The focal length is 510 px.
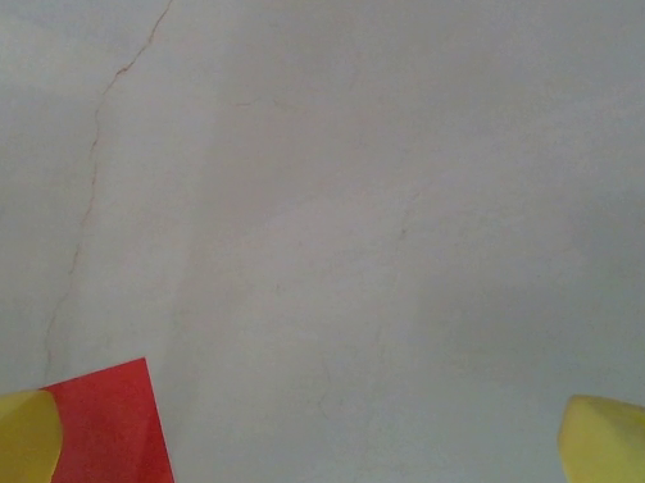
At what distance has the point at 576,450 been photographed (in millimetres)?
91

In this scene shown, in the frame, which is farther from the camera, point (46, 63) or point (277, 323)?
point (46, 63)

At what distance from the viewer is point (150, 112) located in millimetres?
231

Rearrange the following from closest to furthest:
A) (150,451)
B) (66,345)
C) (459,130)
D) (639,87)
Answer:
(639,87), (459,130), (150,451), (66,345)

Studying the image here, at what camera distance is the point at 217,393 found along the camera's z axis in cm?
21.4

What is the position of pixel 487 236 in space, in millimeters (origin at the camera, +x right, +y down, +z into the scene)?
(52, -2, 159)

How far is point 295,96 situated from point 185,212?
72mm

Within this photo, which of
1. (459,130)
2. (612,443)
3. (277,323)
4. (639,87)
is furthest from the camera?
(277,323)

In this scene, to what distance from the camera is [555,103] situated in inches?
5.89

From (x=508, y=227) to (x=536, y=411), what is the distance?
56 mm

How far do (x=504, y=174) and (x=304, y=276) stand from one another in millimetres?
79

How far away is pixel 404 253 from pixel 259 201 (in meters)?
0.06

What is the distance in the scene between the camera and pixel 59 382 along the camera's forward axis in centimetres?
26.8

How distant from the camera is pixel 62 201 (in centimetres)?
26.5

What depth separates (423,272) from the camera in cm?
16.9

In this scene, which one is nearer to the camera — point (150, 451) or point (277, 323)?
point (277, 323)

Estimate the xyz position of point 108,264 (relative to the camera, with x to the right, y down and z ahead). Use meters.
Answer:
(-0.107, 0.011, 0.247)

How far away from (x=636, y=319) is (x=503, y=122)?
0.222ft

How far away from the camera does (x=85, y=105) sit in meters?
0.25

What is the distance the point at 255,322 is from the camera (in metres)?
0.20

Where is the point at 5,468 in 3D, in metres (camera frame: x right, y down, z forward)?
(-0.051, 0.036, 0.078)

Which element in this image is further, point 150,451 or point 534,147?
point 150,451

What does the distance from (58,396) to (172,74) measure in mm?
184
